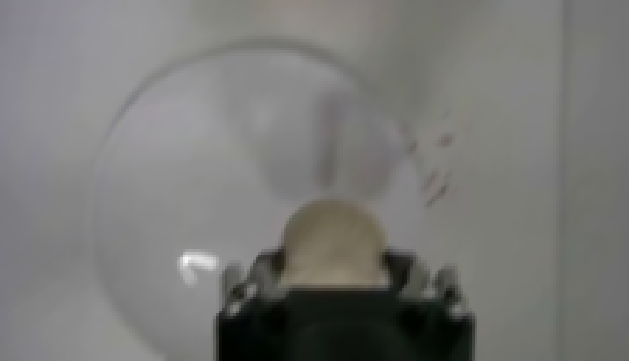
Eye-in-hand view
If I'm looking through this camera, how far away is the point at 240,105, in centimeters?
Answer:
33
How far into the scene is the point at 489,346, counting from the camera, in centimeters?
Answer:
38
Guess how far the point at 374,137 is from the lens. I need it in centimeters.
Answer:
34
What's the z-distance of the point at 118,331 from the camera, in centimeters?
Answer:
32
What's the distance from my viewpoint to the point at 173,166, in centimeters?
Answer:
32
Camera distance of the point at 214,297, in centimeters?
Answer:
33
